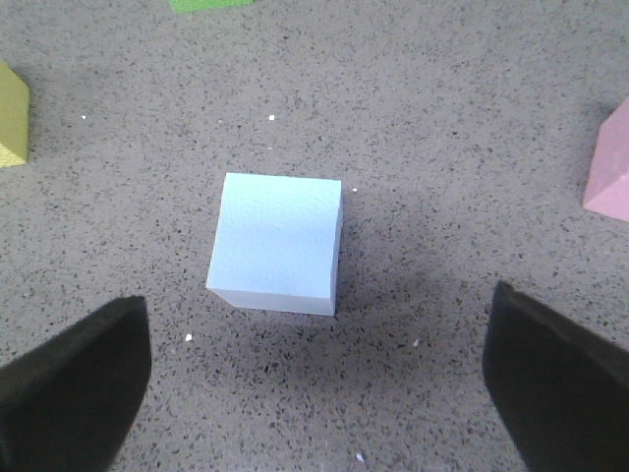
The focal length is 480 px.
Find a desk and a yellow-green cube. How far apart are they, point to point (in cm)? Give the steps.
Desk: pixel (442, 118), depth: about 32.2 cm
Yellow-green cube: pixel (11, 117), depth: about 32.2 cm
Offset across the image: about 28.7 cm
Depth offset = 32.2 - 32.2 = 0.0 cm
Straight-line distance = sqrt(offset across the image^2 + depth offset^2) = sqrt(28.7^2 + 0.0^2) = 28.7 cm
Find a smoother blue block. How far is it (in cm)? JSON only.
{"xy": [277, 243], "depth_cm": 23.4}
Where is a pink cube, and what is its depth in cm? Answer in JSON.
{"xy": [609, 172], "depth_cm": 26.7}
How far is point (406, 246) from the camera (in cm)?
29.3
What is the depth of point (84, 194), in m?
0.322
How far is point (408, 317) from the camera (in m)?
0.278
